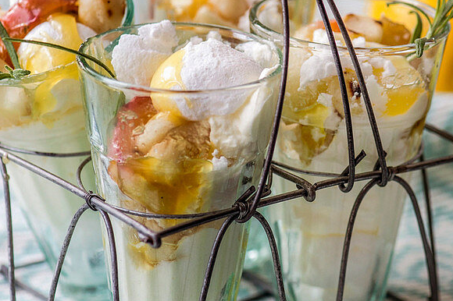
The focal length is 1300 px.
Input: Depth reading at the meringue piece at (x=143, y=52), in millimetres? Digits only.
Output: 377
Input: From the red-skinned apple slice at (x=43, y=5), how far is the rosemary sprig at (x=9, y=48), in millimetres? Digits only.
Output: 21
